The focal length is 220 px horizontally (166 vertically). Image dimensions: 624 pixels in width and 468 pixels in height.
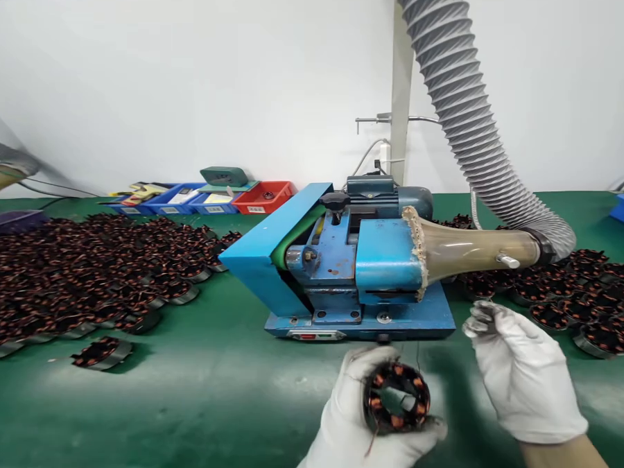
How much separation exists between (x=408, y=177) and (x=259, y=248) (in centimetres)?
65.9

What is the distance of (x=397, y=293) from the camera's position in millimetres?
257

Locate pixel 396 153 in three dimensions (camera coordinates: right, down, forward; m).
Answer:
(0.230, -0.294, 0.562)

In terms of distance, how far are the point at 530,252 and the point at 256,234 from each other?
0.346 meters

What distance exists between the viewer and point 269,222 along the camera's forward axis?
0.306m

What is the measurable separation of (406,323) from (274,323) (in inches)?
7.60

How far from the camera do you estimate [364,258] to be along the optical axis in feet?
0.800

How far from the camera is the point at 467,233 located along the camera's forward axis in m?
0.256

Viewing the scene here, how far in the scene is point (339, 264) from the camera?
0.883 feet

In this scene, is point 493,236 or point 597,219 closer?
point 493,236

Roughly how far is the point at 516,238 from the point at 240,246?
0.336 metres

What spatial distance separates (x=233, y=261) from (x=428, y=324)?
27.5 cm

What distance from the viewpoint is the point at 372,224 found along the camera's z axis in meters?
0.314

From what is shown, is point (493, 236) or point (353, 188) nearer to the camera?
point (493, 236)

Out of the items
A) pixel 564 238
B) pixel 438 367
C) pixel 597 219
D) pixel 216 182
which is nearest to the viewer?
pixel 564 238

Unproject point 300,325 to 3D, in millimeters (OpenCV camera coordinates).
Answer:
(-13, 176, 337)

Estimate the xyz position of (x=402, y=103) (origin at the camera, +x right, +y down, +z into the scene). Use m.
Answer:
(0.206, -0.400, 0.466)

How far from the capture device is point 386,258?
0.236 m

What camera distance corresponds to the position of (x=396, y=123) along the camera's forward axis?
19.78 inches

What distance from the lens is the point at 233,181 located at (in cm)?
83.5

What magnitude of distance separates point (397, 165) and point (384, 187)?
24.1 centimetres

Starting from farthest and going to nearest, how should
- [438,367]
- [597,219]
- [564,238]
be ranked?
[597,219] > [438,367] > [564,238]

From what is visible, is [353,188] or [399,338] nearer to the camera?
[399,338]
